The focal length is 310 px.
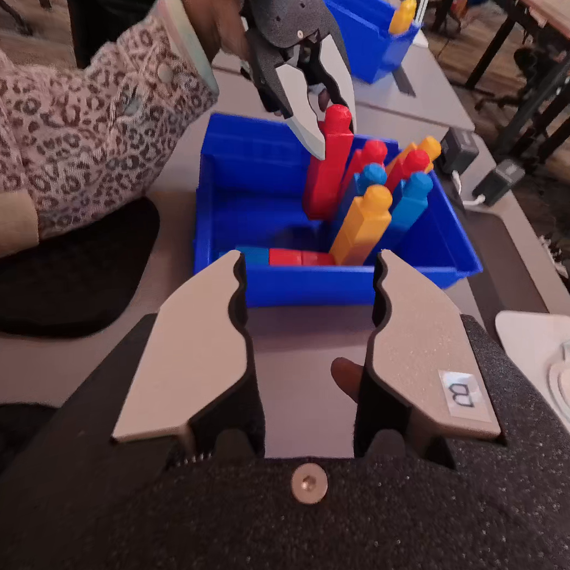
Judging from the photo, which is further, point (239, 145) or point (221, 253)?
point (239, 145)

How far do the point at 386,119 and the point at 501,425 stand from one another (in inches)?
27.66

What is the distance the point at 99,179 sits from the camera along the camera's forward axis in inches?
11.88

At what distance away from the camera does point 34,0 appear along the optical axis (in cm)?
192.7

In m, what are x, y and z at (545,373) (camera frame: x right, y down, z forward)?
(0.339, 0.113, 0.368)

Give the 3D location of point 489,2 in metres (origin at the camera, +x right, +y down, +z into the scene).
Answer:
(3.120, -4.316, 4.172)

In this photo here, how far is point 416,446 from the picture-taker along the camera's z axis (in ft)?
0.21

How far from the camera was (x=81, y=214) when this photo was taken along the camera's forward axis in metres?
0.31

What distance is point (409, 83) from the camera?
73.5 cm

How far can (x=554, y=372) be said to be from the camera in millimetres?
365

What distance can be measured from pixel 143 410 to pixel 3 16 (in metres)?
2.72

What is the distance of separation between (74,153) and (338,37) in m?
0.27

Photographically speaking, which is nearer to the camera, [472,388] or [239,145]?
[472,388]

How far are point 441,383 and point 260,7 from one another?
307mm

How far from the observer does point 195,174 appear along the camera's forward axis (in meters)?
0.44

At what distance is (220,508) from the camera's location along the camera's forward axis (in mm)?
50

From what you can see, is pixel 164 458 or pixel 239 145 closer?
pixel 164 458
